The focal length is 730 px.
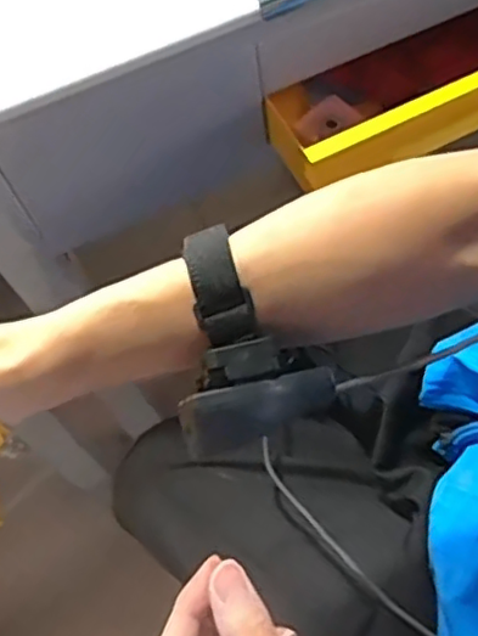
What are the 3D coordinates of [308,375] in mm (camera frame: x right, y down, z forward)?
(33, 25, 347)

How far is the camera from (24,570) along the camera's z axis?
1.311 metres

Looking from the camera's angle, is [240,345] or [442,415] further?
[442,415]

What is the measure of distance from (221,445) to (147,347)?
0.193 feet

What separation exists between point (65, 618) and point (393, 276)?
3.951 feet

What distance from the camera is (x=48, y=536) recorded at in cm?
132.1

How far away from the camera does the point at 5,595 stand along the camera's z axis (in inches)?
51.49

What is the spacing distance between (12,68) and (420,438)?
1.531ft

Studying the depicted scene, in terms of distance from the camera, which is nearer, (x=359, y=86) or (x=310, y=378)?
(x=310, y=378)

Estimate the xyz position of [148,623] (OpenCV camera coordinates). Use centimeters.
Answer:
(-15.8, 53.4, 138.3)

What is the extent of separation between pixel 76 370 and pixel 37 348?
2.4 cm

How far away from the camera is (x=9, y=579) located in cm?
130.7

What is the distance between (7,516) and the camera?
1.266 metres

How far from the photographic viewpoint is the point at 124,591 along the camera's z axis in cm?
137.0

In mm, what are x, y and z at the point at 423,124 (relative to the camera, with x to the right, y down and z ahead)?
(172, -181, 663)

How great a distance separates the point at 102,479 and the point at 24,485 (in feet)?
0.693

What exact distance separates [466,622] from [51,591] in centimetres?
98.7

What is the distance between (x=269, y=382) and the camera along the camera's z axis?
13.34 inches

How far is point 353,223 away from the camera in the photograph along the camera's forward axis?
0.327 meters

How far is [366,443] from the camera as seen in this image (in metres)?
0.705

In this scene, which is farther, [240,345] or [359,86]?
[359,86]
